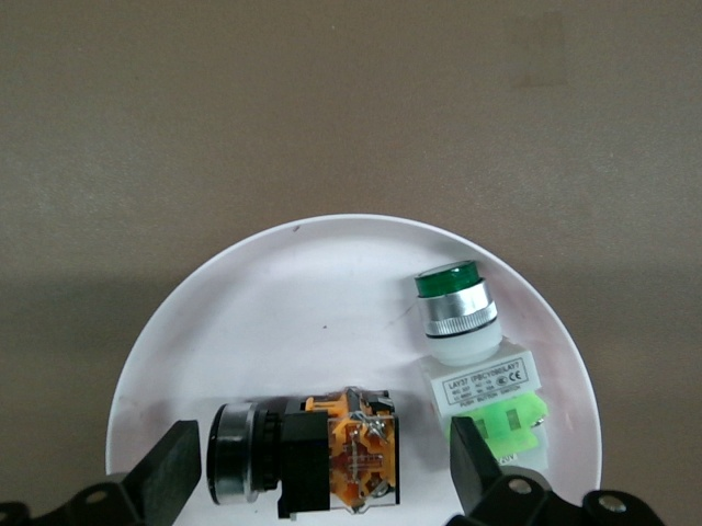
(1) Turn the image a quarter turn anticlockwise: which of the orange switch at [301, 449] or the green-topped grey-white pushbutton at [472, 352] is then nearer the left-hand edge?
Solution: the green-topped grey-white pushbutton
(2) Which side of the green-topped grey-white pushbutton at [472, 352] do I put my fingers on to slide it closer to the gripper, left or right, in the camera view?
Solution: right
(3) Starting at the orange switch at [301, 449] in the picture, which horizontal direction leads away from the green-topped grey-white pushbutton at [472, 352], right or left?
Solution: left
